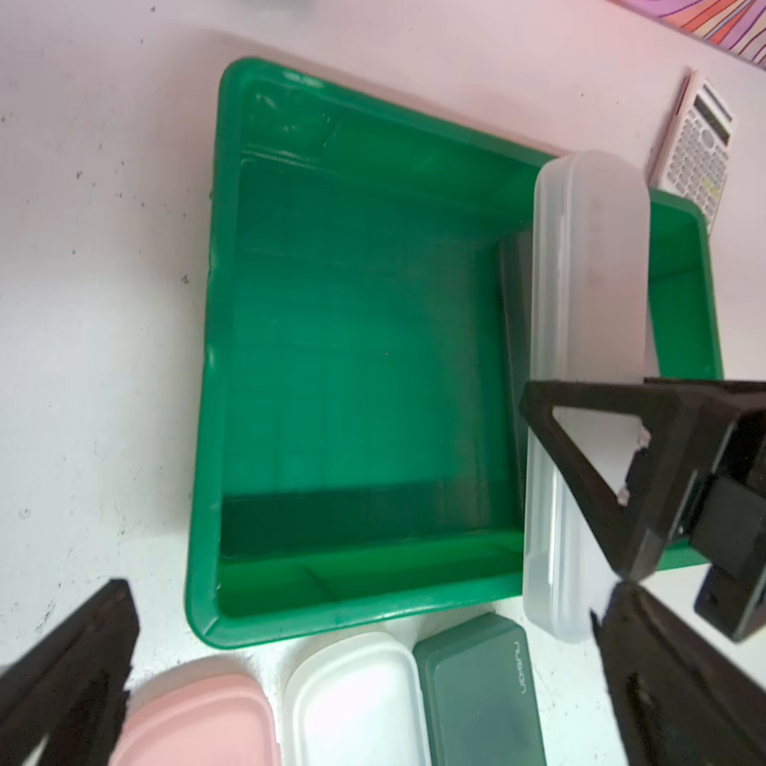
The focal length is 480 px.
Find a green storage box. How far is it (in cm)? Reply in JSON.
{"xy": [358, 496], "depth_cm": 28.6}
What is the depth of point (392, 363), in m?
0.310
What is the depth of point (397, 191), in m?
0.330
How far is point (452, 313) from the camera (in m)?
0.335
